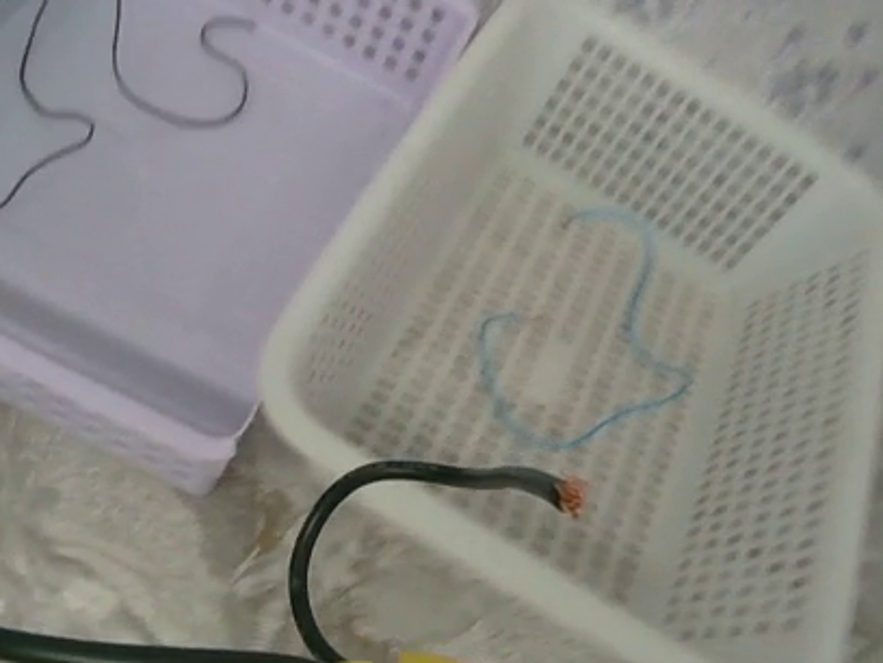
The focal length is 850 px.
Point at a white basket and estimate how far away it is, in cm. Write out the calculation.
Pixel: (706, 566)
Endpoints: (370, 189), (866, 490)
Size in the image = √((866 − 370)² + (490 − 189)²) = 580 px
Actual size ≈ 26.4 cm
Depth = focal length × actual size / size in the image = 850 × 26.4 / 580 = 38.7 cm
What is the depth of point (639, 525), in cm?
45.8
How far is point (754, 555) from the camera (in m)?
0.401
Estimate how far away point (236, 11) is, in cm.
54.6
